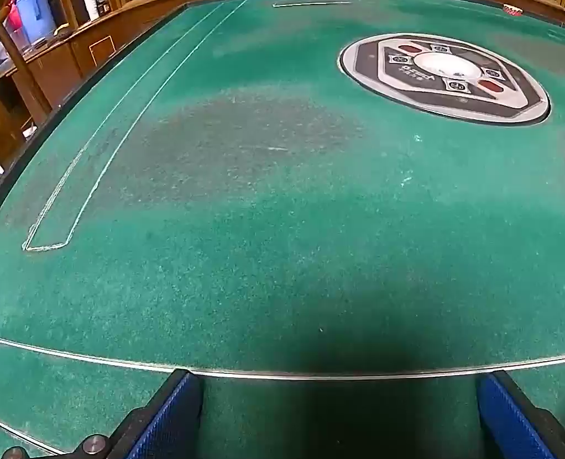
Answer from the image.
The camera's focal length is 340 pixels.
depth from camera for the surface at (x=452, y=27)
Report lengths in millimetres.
346 millimetres
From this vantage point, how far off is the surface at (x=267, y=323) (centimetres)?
13 centimetres
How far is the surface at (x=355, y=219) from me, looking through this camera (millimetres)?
153 millimetres
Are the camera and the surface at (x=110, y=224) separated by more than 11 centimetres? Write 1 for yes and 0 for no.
1
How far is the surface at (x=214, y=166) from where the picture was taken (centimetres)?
19 centimetres
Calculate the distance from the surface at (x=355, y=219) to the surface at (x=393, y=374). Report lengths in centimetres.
7 centimetres
